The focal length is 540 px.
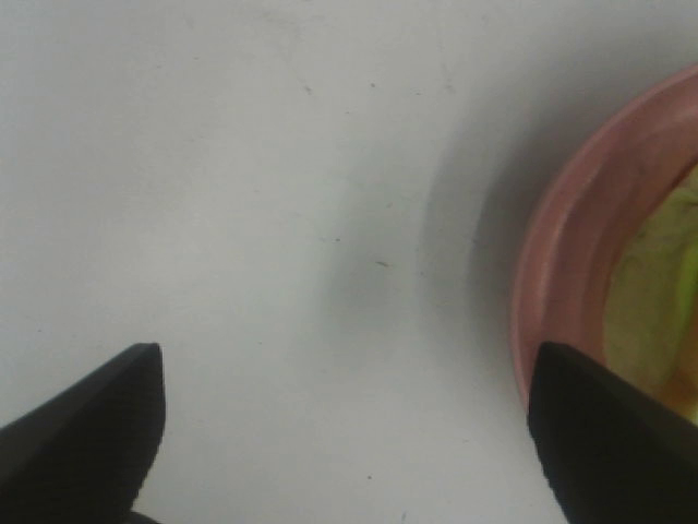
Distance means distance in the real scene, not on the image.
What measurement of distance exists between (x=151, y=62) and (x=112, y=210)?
0.215ft

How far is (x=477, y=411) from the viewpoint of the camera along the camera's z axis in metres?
0.25

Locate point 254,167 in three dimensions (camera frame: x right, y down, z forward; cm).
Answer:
(-4.1, -3.2, 23.7)

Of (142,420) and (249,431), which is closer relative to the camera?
(142,420)

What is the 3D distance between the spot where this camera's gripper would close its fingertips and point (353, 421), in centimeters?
13.8

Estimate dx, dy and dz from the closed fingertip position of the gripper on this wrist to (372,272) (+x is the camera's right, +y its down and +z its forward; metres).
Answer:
(0.010, -0.017, 0.121)

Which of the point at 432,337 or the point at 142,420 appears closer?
the point at 142,420

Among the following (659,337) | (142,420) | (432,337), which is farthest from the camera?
(432,337)

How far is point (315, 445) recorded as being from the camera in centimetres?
24.9

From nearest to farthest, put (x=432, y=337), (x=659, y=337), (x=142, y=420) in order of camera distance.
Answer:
(x=142, y=420), (x=659, y=337), (x=432, y=337)

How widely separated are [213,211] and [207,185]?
12 millimetres

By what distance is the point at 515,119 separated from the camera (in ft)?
0.77

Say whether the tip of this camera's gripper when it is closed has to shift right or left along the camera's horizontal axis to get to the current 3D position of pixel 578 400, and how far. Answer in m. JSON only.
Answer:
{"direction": "right", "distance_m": 0.042}

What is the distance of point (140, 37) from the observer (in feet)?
0.76

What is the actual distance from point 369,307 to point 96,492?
0.530ft

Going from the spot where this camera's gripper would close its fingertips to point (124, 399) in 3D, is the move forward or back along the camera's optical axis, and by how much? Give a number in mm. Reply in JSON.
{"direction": "back", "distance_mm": 22}

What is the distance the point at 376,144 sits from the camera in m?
0.24

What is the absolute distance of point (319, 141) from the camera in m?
0.24

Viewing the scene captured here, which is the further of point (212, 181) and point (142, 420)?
point (212, 181)

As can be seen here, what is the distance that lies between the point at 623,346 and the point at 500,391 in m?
0.06

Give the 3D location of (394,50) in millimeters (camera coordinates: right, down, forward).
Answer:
(19, -81, 232)

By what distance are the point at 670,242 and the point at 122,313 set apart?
0.23m

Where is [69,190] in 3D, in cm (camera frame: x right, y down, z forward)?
(-12.2, -2.2, 23.9)

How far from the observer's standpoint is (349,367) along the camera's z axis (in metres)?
0.25

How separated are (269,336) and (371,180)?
0.08 meters

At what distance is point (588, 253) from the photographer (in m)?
0.23

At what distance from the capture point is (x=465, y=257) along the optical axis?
0.789 feet
